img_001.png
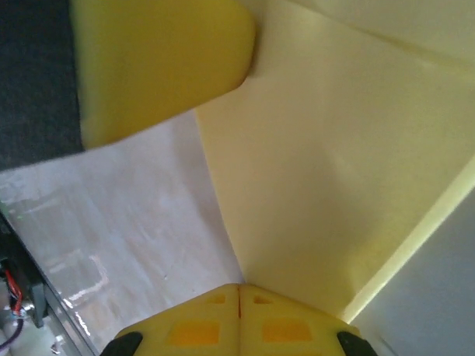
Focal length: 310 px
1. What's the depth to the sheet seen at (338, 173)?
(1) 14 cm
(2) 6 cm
2
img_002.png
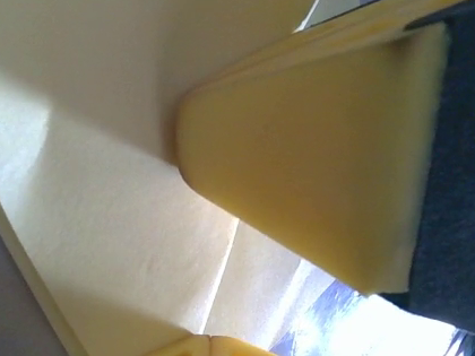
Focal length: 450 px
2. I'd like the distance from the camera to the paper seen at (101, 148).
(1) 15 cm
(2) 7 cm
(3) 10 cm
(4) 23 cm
2
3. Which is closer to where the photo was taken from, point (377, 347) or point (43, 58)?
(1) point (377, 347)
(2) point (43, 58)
2
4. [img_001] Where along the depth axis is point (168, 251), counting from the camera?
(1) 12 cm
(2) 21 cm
1
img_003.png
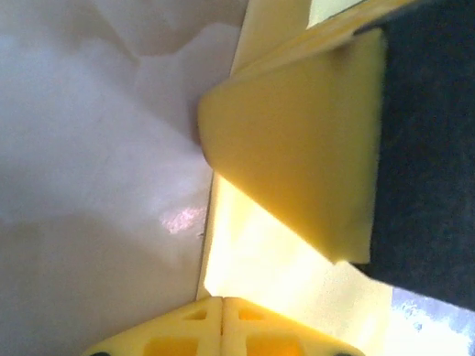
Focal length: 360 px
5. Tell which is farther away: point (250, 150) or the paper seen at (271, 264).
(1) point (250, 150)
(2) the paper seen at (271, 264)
2
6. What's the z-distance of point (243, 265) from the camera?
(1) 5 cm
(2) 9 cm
2
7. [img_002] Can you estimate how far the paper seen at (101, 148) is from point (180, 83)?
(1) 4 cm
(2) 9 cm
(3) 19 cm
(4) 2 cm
4
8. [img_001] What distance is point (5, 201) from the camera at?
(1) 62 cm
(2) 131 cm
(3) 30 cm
3
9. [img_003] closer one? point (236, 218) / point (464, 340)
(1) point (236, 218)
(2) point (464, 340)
1
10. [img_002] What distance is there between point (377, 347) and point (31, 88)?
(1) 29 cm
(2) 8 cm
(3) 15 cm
3
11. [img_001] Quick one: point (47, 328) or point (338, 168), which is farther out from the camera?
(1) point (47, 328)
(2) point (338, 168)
1
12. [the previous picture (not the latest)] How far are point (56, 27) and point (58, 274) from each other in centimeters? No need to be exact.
4 cm
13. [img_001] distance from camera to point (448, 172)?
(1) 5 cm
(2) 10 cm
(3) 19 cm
1
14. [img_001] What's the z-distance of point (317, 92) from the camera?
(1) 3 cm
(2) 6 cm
2
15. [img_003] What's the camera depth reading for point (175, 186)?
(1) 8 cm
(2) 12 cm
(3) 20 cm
1
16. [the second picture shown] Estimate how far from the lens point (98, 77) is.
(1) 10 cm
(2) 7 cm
2
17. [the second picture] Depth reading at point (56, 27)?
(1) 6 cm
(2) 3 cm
1
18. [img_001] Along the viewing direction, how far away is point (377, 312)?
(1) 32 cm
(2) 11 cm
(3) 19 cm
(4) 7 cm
4
